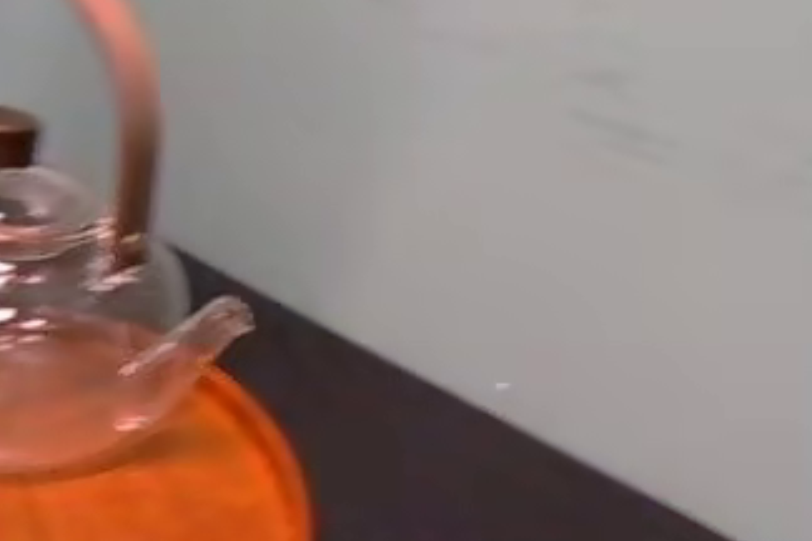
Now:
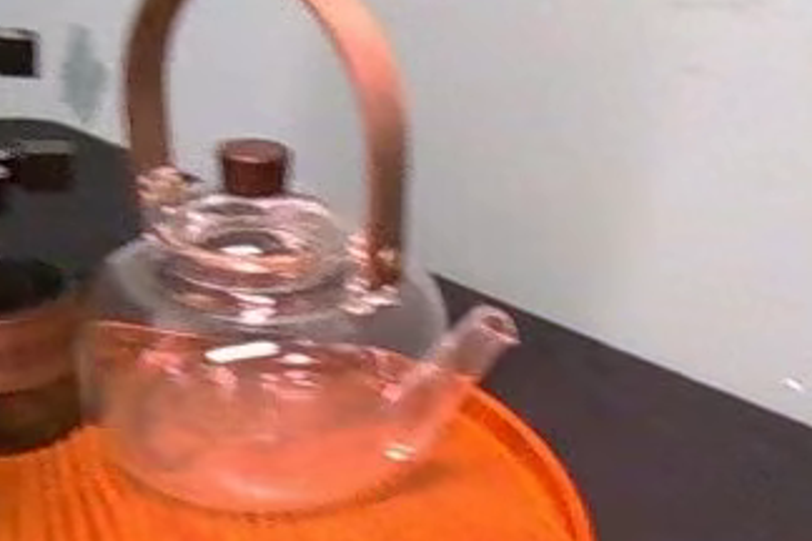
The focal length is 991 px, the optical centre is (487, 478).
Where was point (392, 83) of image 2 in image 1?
[148, 80]
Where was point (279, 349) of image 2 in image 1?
[16, 315]
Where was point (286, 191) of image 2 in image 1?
[34, 162]
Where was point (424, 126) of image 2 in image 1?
[176, 100]
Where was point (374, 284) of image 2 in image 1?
[119, 264]
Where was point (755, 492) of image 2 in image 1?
[460, 480]
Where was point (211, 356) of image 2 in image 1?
out of view
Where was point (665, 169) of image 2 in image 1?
[403, 178]
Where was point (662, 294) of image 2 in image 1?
[394, 292]
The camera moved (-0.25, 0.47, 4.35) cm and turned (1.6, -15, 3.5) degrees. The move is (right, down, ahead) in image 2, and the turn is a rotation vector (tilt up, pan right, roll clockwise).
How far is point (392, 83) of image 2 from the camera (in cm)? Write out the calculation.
Match in image 1: (148, 80)
Lens distortion: small
Without the rotation = (148, 80) rotated by (-1.6, 15, -3.5) degrees = (401, 145)
Shift in y = 145 - 83 = 62 px
Pixels from centre = 145 - 478 = -333 px
Depth = (focal length × move down - pixels from centre × move ahead) / shift = (991 × 0.47 - (-333) × 4.35) / 62 = (465.77 - (-1448.55)) / 62 = 1914.32 / 62 = 30.9 cm
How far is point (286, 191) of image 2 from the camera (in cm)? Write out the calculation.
Match in image 1: (34, 162)
Lens distortion: small
Without the rotation = (34, 162) rotated by (-1.6, 15, -3.5) degrees = (307, 234)
Shift in y = 234 - 191 = 43 px
Pixels from centre = 234 - 478 = -244 px
Depth = (focal length × move down - pixels from centre × move ahead) / shift = (991 × 0.47 - (-244) × 4.35) / 43 = (465.77 - (-1061.4)) / 43 = 1527.17 / 43 = 35.5 cm
